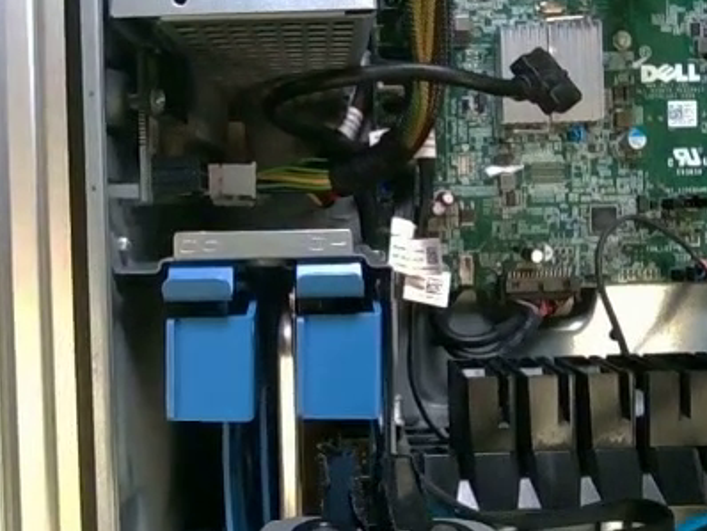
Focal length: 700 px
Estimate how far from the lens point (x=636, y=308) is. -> about 33.9 centimetres
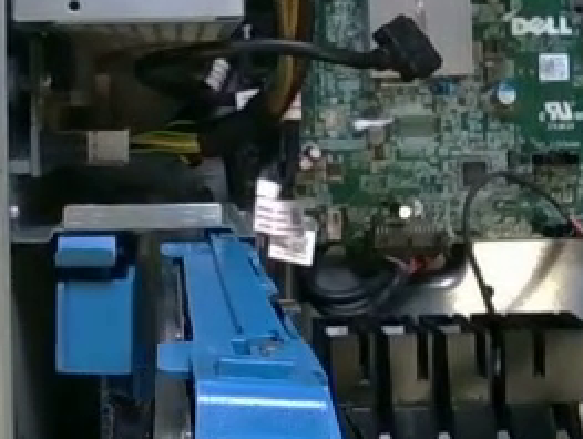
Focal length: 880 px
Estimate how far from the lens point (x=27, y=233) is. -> about 25.2 centimetres
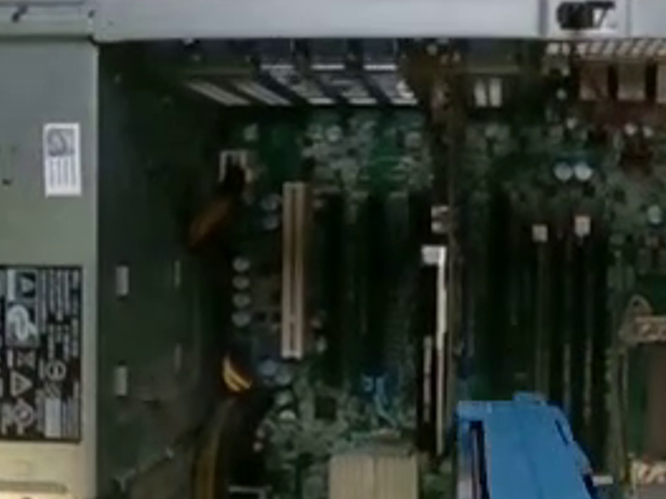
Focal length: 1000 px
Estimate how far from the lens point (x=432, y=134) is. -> about 49.5 centimetres
